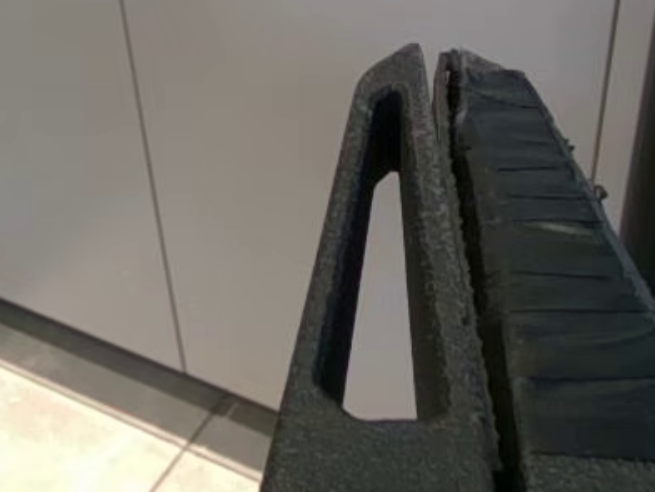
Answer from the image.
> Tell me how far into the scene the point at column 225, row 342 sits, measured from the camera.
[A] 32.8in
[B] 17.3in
A
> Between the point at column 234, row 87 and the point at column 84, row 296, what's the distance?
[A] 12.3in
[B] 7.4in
A
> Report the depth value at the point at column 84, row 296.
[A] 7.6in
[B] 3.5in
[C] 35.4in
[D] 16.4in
C
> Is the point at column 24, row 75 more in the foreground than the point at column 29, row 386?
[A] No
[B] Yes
B
